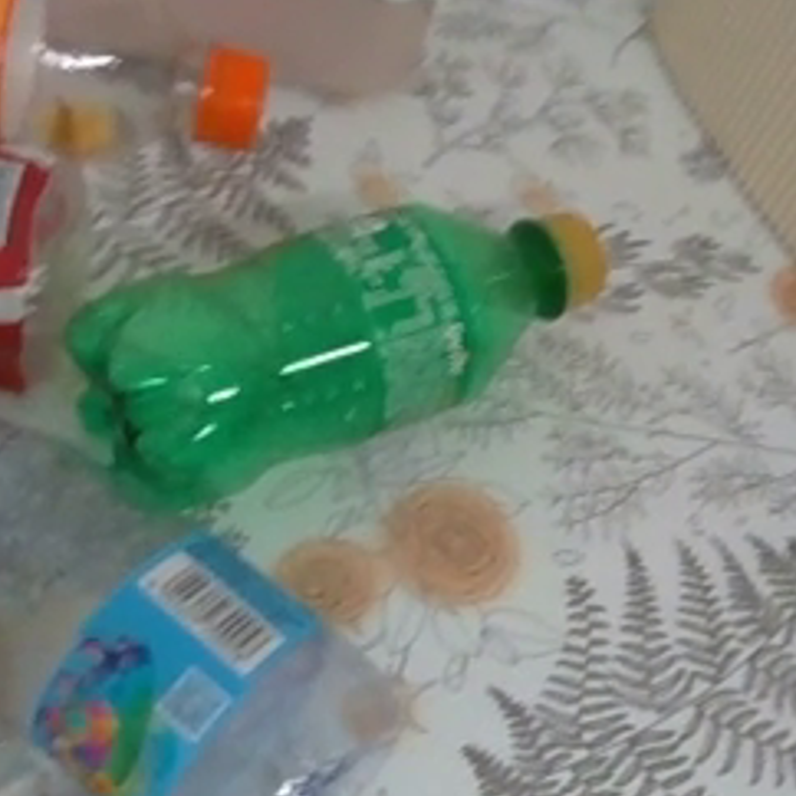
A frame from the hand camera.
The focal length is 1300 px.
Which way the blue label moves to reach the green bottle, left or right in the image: right.
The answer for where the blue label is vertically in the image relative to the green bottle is down.
